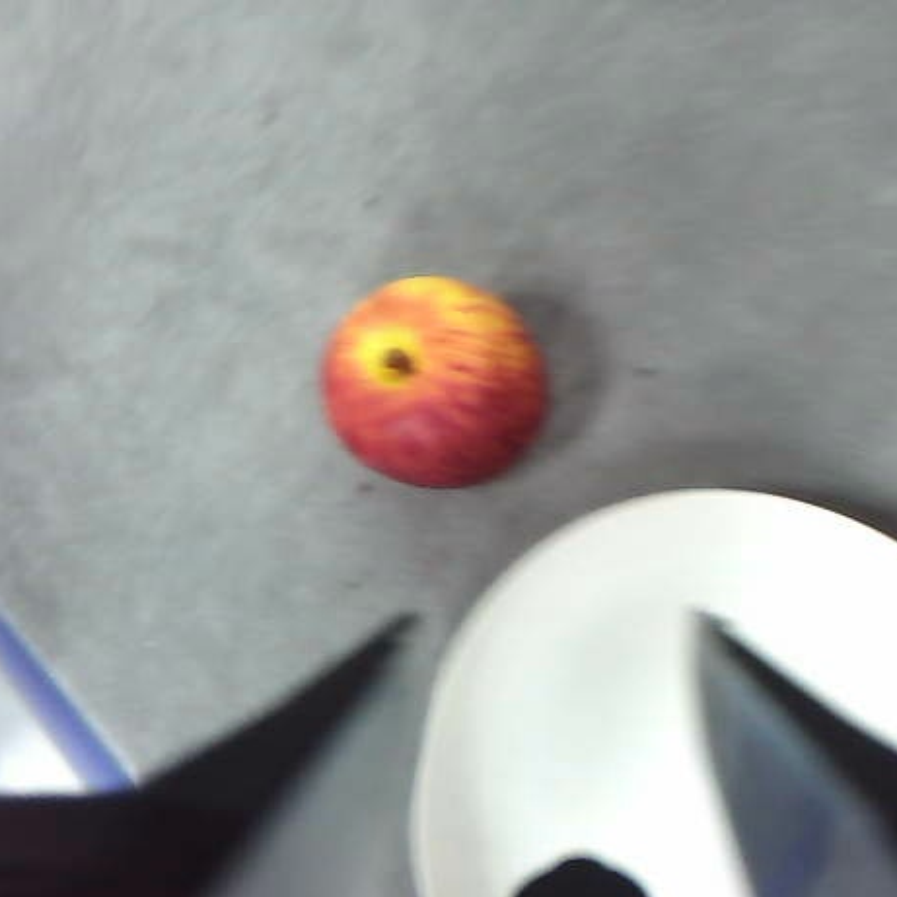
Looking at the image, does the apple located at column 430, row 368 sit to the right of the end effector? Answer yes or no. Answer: No
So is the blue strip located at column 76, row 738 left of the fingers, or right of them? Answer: left
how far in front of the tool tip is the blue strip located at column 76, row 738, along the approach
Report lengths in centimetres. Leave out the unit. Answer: 19.7
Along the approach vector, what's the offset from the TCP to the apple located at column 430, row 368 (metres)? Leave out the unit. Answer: 0.160
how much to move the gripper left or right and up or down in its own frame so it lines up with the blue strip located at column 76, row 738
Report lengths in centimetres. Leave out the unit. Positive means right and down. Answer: (-20.6, 16.7)
